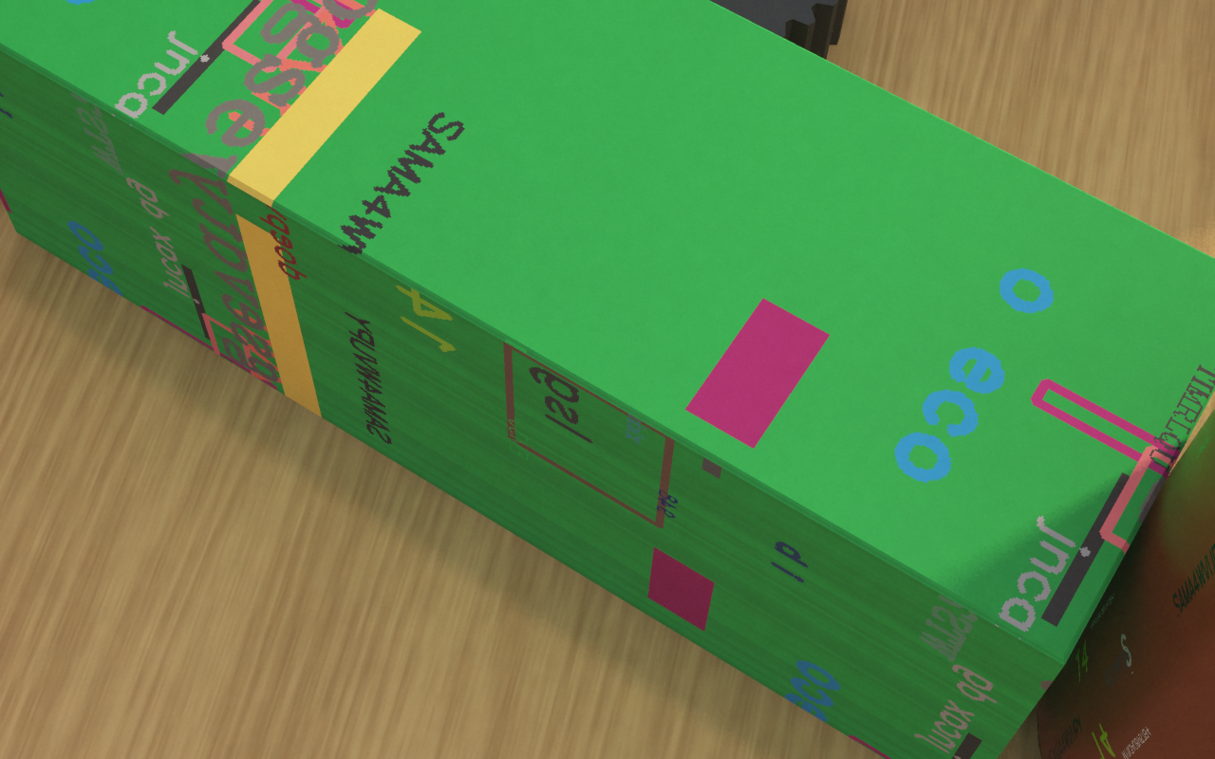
What's the camera's distance to the point at (1202, 122)? Measure in mm. Leave out the unit. 387
I want the one farther from the camera, the point at (416, 670) or the point at (810, 435). point at (416, 670)
What's the camera's distance to the point at (1150, 749)? Measure in mm. Leave out the unit. 271
